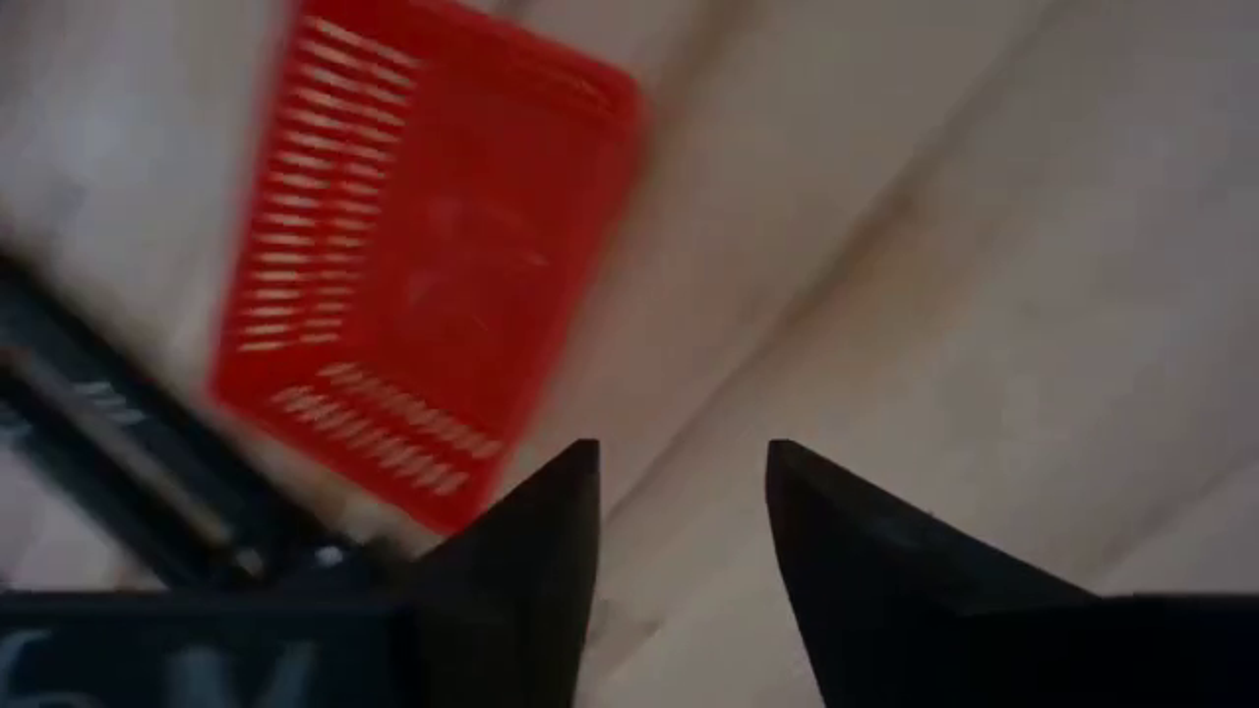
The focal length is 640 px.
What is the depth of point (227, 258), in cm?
27.9
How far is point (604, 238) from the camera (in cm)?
23.4
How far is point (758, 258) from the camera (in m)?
0.223
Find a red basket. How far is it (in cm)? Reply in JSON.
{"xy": [453, 140], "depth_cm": 23.5}
